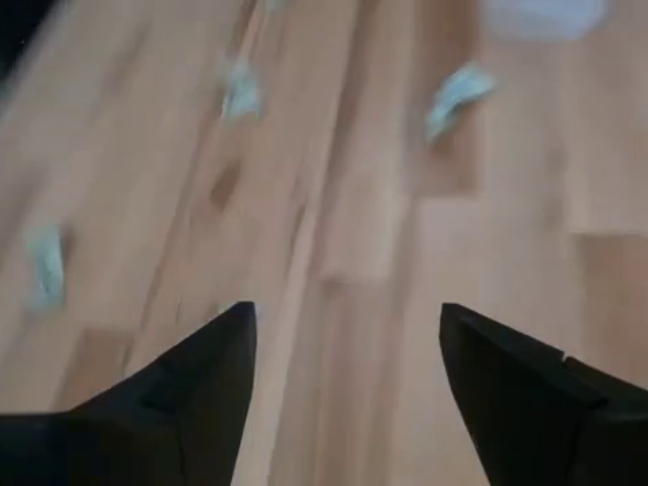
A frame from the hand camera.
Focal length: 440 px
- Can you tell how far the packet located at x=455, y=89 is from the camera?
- Roughly 0.277 m.
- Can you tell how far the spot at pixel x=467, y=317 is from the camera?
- Roughly 0.096 m.
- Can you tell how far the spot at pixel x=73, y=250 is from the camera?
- Roughly 0.284 m.
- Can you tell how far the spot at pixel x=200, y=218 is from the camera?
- Roughly 0.275 m.
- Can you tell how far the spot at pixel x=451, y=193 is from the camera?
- Roughly 0.247 m.
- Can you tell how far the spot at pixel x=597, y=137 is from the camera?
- Roughly 0.243 m.
